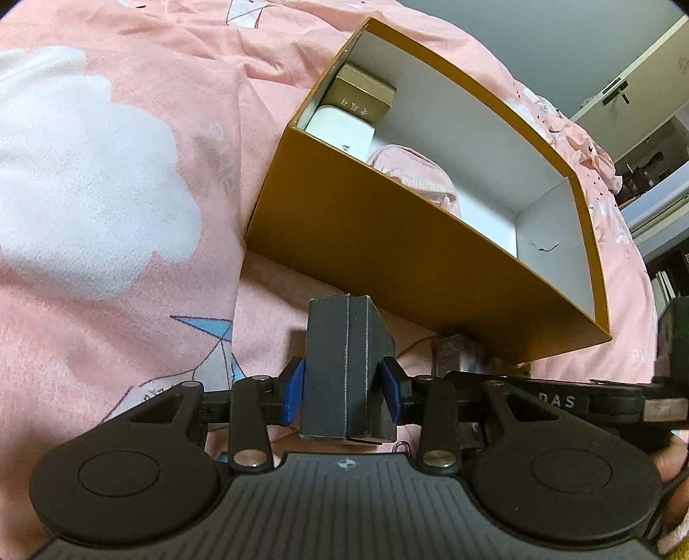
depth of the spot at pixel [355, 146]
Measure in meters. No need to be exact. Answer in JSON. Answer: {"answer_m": 0.26}
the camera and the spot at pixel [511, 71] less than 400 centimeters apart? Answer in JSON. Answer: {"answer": true}
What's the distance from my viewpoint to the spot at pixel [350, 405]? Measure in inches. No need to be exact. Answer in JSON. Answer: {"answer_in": 5}
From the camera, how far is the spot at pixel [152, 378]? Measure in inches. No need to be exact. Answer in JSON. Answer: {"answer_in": 4}
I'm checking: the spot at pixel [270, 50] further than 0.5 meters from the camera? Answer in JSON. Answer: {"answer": false}
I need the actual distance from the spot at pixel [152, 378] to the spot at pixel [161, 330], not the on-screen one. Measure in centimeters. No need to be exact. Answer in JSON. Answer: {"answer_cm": 2}
